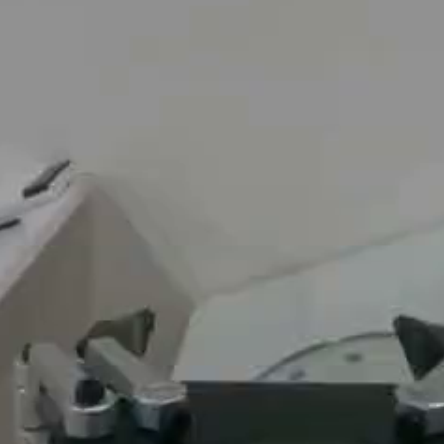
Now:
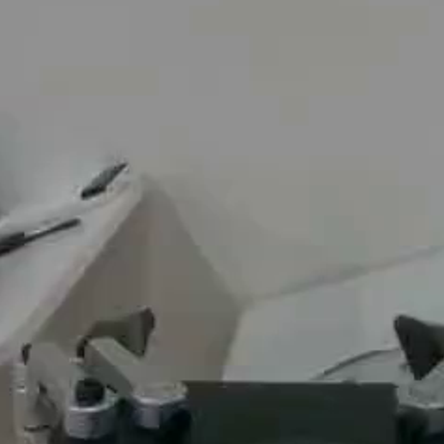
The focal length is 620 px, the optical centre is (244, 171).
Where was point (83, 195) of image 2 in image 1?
[25, 195]
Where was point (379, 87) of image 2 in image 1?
[324, 78]
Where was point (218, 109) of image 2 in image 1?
[163, 103]
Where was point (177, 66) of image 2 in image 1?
[119, 60]
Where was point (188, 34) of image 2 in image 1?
[130, 27]
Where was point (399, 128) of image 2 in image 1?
[345, 119]
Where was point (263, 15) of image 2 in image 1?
[205, 7]
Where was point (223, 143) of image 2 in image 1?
[169, 137]
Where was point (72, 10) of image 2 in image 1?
[9, 3]
